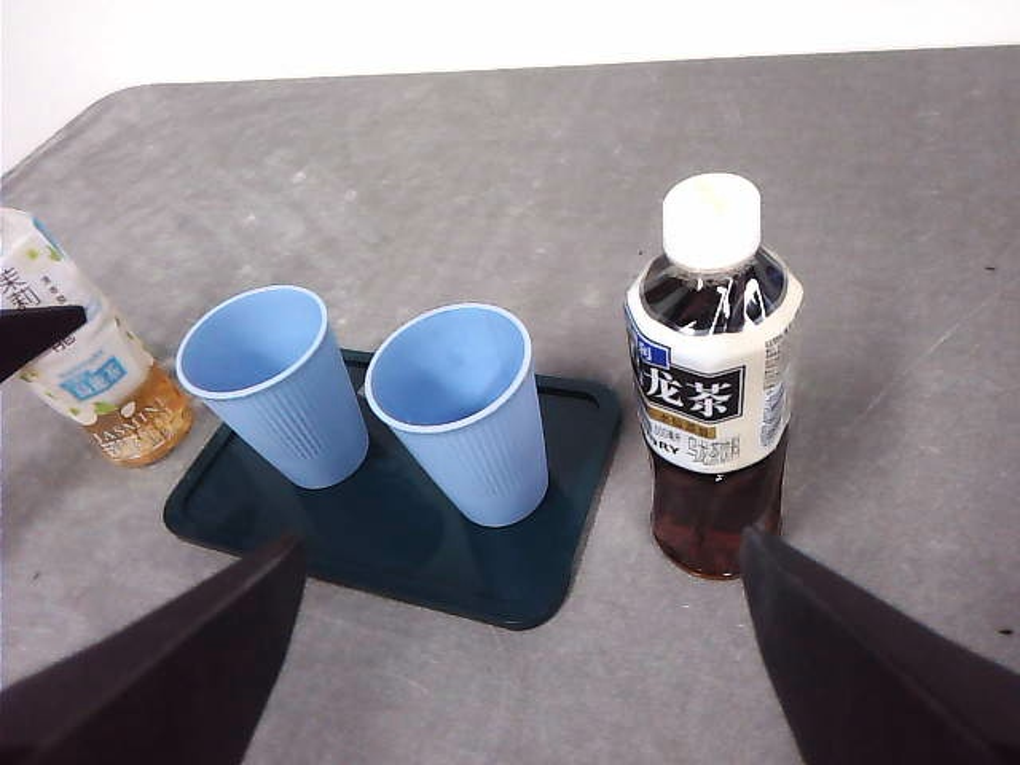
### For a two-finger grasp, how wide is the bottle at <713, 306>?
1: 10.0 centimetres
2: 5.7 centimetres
2

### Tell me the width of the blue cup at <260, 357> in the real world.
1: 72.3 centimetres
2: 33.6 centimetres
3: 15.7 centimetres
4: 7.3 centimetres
4

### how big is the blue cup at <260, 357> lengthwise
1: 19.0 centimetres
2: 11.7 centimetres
2

